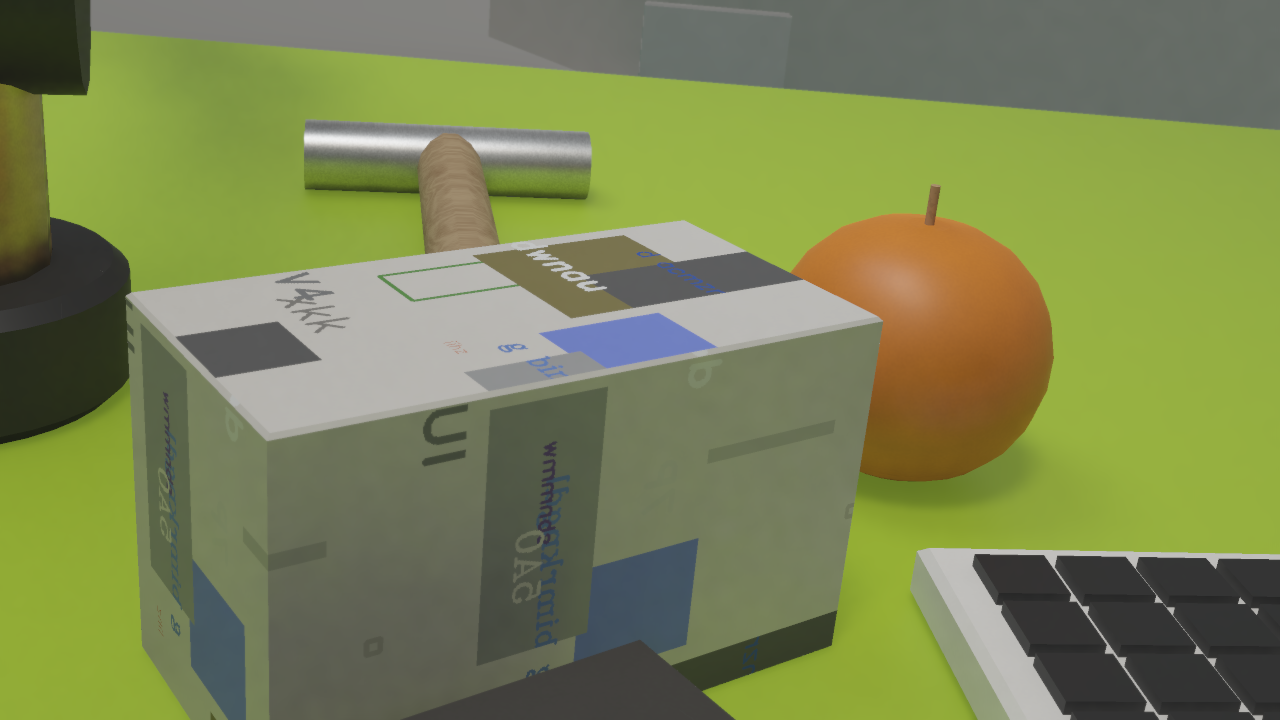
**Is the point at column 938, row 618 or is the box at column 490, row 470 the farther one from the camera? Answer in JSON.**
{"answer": "point at column 938, row 618"}

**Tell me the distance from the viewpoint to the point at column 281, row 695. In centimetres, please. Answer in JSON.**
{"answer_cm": 24.3}

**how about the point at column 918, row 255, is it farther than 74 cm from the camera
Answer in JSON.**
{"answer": false}

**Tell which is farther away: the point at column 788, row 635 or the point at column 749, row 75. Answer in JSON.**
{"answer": "point at column 749, row 75"}

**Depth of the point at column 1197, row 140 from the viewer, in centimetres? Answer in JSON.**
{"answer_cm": 80.7}

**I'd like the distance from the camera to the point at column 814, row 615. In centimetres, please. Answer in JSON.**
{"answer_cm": 31.6}

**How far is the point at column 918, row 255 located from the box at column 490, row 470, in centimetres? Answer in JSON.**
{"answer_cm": 15.7}

